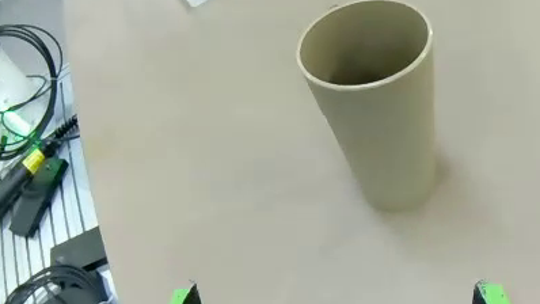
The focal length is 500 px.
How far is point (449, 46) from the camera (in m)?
0.505
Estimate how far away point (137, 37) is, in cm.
66.9
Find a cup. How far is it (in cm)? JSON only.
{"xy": [375, 102], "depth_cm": 29.8}
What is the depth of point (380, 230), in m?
0.398
